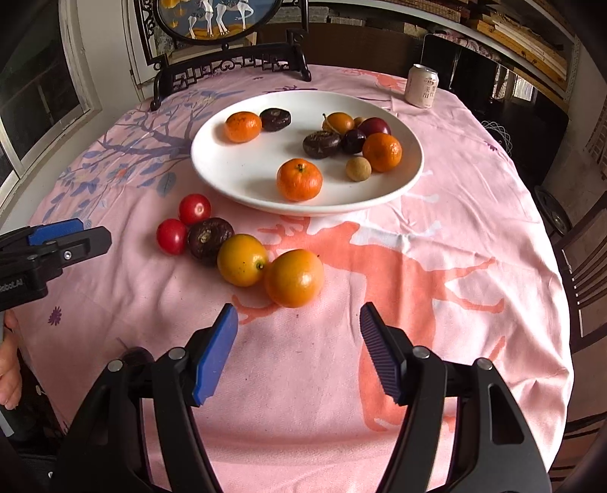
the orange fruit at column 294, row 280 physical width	3.9 centimetres
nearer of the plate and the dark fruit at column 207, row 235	the dark fruit
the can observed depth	32.4 centimetres
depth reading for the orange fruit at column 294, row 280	13.9 centimetres
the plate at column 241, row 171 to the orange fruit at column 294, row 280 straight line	14.4 centimetres
